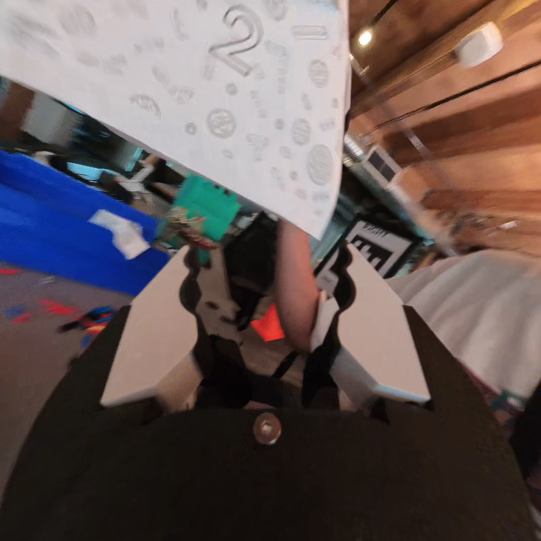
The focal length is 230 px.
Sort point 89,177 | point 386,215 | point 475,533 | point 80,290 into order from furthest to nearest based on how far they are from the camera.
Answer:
point 386,215 → point 89,177 → point 80,290 → point 475,533

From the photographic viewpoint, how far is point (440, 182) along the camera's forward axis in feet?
13.079

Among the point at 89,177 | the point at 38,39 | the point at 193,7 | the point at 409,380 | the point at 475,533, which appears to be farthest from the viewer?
the point at 89,177

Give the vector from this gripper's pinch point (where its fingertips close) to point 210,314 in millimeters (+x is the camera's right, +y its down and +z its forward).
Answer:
(-137, 115, 370)

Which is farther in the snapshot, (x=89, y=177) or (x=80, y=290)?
(x=89, y=177)

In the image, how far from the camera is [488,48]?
1794 millimetres

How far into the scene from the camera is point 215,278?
76.6cm

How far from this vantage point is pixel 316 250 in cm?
450.4

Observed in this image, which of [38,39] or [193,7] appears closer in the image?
[38,39]

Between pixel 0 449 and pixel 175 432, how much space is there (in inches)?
8.76

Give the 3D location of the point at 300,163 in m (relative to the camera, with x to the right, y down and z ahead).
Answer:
(0.023, -0.081, 0.173)

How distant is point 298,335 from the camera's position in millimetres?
424

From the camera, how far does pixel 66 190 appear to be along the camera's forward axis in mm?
446

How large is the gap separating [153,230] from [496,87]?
363.0cm

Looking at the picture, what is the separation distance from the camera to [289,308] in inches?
16.61

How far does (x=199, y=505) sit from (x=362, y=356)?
52mm

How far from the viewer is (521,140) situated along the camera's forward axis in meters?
2.420

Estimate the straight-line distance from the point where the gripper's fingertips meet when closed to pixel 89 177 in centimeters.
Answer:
116.4

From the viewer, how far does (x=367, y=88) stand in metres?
3.241

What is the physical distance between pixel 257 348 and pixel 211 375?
1.805 metres

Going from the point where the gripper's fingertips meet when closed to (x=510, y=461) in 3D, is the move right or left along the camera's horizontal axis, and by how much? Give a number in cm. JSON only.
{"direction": "right", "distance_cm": 5.1}

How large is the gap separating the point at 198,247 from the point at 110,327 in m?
1.037

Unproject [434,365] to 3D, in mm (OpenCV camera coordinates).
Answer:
(49, 28, 67)

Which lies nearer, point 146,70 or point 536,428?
point 146,70

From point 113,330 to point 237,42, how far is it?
0.628 feet

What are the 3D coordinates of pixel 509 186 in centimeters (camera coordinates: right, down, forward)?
(339.7, -118.6, 322.1)

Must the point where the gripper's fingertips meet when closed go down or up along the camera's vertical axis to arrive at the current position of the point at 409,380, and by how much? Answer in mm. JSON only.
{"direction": "down", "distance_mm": 45}
